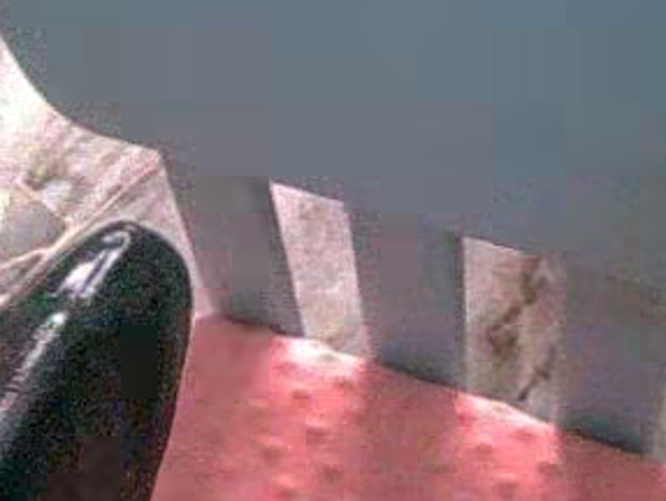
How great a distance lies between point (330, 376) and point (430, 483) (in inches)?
2.73

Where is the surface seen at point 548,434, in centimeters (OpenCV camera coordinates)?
(9.0, 7.7, 39.2)

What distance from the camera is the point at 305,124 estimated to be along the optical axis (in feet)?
1.092

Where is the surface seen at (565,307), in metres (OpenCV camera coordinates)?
(0.088, 0.022, 0.353)

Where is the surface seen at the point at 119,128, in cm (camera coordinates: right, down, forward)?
(-8.6, -5.0, 39.4)

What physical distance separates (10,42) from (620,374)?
0.896 feet

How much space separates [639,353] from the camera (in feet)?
1.157

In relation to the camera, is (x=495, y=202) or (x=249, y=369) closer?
(x=495, y=202)

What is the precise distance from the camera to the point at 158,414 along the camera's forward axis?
9.5 centimetres

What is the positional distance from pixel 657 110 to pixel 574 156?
1.35 inches

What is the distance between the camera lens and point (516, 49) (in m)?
0.262

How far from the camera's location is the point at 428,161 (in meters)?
0.316

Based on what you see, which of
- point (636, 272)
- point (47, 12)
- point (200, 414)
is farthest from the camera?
point (200, 414)

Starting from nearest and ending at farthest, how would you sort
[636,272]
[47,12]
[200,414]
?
[636,272], [47,12], [200,414]

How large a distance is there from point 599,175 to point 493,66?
48 millimetres

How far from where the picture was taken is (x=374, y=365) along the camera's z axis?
16.87 inches

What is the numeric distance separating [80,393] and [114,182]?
95.6 centimetres

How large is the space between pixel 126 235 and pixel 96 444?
26 mm

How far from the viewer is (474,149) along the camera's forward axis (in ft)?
0.985

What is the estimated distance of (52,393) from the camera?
0.072 meters

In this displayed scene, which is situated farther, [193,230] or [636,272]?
[193,230]

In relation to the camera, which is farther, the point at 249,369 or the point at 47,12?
the point at 249,369

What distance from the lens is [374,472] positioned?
392 millimetres
